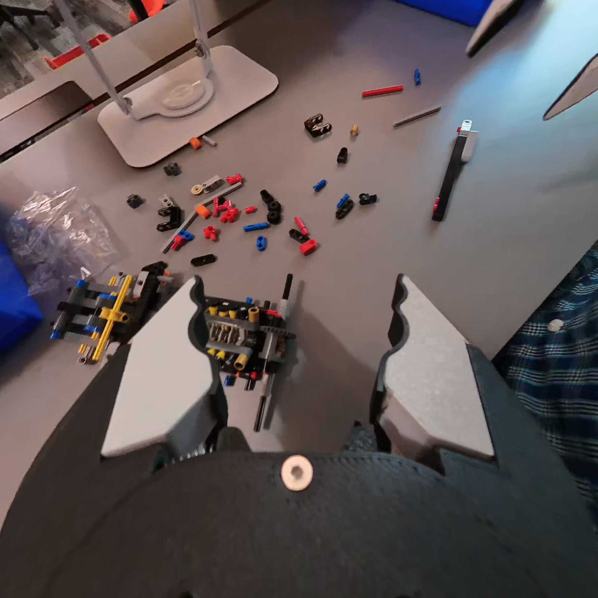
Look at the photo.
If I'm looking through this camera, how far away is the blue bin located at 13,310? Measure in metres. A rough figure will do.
Maybe 0.21 metres.
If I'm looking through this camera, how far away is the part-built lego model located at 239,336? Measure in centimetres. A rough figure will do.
Approximately 19 centimetres.
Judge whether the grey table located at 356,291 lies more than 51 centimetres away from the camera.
no
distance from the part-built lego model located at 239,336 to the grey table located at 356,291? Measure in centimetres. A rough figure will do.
Around 10 centimetres, point to point.
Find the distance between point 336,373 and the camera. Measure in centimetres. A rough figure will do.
About 19 centimetres from the camera.
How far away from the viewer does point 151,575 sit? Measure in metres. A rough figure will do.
Maybe 0.04 metres.
